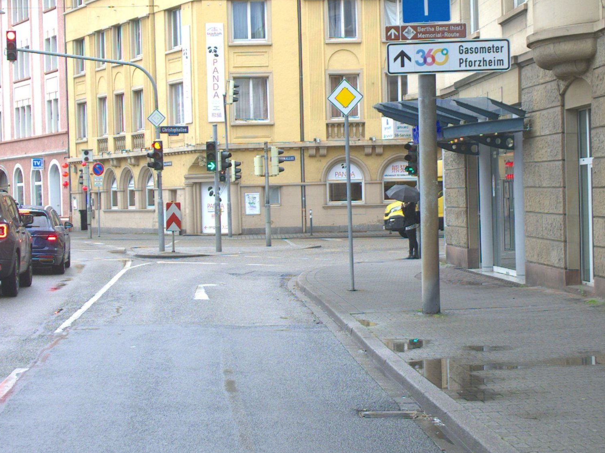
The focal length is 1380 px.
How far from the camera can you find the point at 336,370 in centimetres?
1296

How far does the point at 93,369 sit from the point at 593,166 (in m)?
9.48

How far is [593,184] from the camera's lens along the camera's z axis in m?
19.6

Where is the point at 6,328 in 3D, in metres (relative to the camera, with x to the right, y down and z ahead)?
(-3.46, 1.18, 16.01)

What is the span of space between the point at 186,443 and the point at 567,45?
11.1 meters

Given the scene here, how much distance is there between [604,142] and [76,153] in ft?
183

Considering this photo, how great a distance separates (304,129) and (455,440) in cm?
4804

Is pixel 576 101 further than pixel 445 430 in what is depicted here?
Yes

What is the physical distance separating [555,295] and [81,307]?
264 inches

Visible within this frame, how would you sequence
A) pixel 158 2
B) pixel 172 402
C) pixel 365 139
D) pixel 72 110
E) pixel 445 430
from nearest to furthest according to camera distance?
pixel 445 430 → pixel 172 402 → pixel 365 139 → pixel 158 2 → pixel 72 110

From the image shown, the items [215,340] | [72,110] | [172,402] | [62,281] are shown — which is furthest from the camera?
[72,110]

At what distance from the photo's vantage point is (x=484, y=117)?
22.5m

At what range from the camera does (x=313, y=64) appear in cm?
5724

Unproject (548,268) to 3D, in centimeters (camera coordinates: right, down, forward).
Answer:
(379, 64, 2132)

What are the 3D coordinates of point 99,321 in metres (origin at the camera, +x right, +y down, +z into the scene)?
(-2.50, 1.18, 16.96)

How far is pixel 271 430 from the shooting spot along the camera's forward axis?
31.4 feet

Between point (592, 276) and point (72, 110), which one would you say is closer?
point (592, 276)

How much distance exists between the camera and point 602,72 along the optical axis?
18.2 m

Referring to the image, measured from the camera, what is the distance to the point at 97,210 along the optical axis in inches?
2762

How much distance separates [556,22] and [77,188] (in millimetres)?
56015

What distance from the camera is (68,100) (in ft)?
241

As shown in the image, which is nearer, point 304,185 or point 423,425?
point 423,425

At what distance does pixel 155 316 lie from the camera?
17714 millimetres
